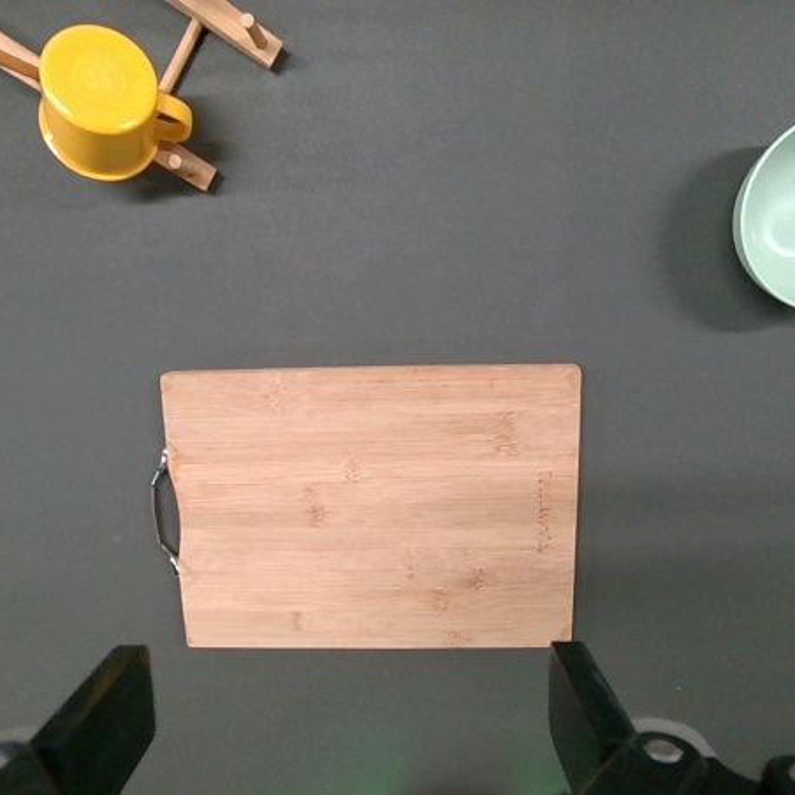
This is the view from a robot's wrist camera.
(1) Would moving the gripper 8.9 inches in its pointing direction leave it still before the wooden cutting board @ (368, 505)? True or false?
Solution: true
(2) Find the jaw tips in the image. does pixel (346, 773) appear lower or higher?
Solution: lower
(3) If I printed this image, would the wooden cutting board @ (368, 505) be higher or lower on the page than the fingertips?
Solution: higher
